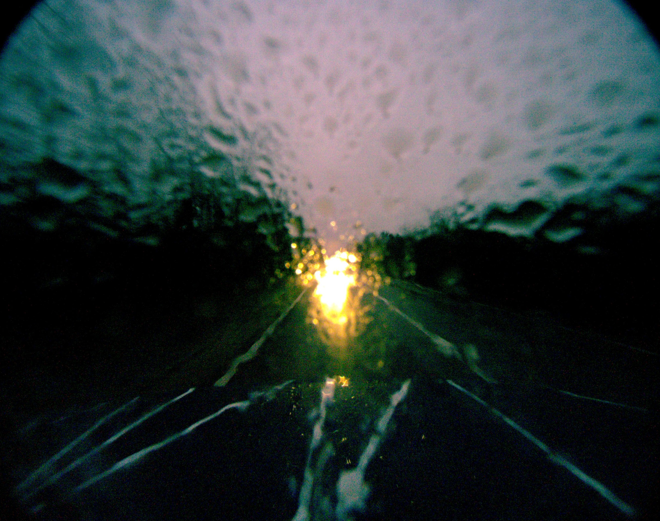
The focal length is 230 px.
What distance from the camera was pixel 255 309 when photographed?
9463 mm

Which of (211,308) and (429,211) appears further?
(429,211)

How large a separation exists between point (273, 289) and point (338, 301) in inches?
302

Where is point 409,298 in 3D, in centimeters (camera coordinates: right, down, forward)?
(337, 152, 1002)

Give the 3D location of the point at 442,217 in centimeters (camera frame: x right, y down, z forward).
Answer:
(3590, -1463, 7507)

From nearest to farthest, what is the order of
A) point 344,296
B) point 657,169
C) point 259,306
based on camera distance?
point 259,306, point 344,296, point 657,169

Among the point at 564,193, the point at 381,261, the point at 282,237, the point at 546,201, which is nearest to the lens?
the point at 564,193

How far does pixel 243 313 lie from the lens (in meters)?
8.62

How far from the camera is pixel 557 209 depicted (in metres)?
20.9

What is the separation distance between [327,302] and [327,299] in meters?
0.41

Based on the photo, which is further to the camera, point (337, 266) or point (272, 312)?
point (337, 266)

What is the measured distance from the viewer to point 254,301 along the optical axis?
11298 millimetres

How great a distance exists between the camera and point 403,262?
3443 cm

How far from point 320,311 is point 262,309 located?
273 cm

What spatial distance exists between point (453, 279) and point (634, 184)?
13.8m

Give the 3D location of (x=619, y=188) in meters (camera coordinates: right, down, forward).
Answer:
(21.82, -5.62, 17.52)

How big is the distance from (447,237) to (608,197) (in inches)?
914

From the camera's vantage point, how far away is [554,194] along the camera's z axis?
68.7 ft

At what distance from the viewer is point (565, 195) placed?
19244 millimetres

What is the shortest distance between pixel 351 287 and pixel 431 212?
72859mm

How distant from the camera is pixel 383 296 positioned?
10437 millimetres

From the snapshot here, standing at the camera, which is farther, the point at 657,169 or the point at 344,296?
the point at 657,169

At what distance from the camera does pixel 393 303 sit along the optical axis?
8.81 m
